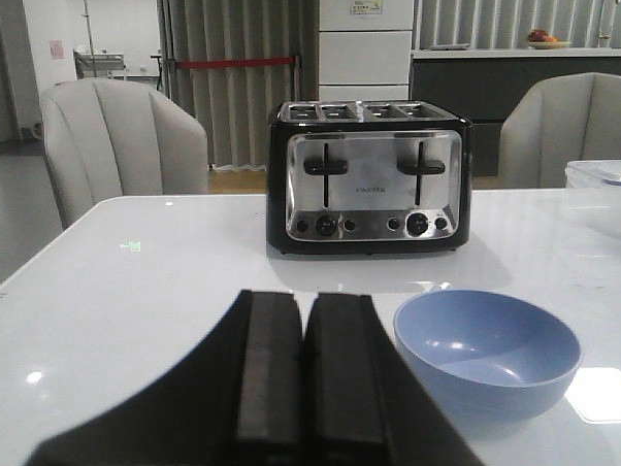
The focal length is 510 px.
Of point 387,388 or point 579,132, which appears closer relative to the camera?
point 387,388

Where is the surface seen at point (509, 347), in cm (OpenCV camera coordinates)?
(16.6, 9.6, 43.4)

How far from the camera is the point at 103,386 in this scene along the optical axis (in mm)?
420

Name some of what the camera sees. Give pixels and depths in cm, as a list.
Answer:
- blue bowl [488,351]: 44.1 cm

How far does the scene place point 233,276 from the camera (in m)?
0.60

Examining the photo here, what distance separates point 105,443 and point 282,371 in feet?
0.10

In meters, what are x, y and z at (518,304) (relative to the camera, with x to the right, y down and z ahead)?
(0.174, 0.060, 0.433)

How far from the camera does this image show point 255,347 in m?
0.09

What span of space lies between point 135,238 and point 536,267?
1.742 feet

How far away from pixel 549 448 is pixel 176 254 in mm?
476

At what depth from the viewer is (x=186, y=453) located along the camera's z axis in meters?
0.06

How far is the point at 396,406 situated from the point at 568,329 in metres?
0.36

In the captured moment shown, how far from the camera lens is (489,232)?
72.8 centimetres

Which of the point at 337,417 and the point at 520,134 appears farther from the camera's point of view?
the point at 520,134

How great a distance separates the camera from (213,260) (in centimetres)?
65.0

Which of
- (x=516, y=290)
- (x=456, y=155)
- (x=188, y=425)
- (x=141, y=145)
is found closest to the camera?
(x=188, y=425)

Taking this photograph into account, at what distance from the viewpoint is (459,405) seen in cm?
35.5

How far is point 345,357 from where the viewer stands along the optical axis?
90mm
